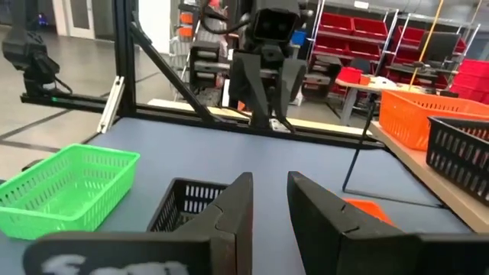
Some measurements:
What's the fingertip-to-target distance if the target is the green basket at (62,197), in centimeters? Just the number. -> 35.1
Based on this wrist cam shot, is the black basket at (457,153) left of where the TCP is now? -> no
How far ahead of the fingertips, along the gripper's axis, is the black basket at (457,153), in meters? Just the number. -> 0.105
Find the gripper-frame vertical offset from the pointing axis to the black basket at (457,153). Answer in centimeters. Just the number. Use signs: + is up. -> -3.4
